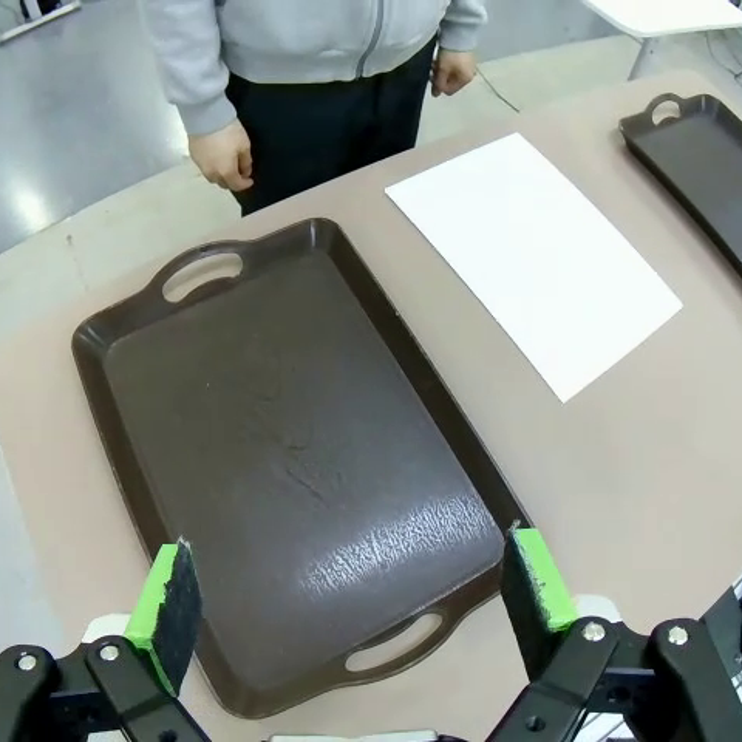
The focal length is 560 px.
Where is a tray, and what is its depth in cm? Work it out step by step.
Pixel: (282, 428)
Edges: (139, 534), (445, 389)
Size in pixels = sqrt((445 - 139)**2 + (534 - 389)**2) = 339 px
Actual size ~ 28.7 cm
Distance from the camera = focal length * actual size / size in pixels = 560 * 28.7 / 339 = 47.4 cm
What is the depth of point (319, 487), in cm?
46.3
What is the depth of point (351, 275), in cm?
53.8
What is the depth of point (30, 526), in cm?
45.2
